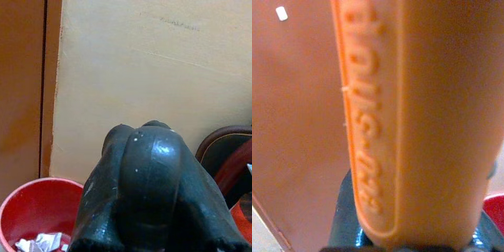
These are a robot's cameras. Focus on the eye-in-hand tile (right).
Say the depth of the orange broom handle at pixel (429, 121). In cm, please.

Somewhere near 5.2 centimetres.

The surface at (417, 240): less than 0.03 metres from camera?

No

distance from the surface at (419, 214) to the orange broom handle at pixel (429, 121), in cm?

About 3.0 centimetres apart.

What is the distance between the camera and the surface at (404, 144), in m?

I'd say 0.057 metres.

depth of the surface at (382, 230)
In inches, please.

Close to 2.7 inches.

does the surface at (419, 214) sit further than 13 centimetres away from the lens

No

